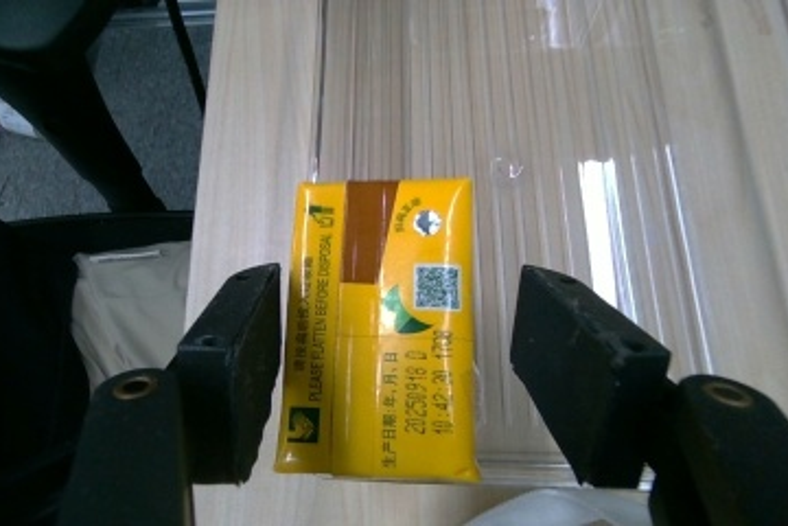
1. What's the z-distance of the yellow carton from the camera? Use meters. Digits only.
0.095
